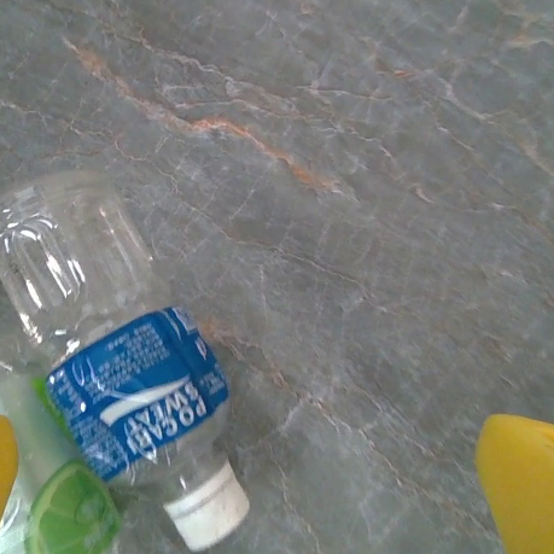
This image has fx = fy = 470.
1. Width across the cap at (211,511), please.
I'd put it at 0.029 m.
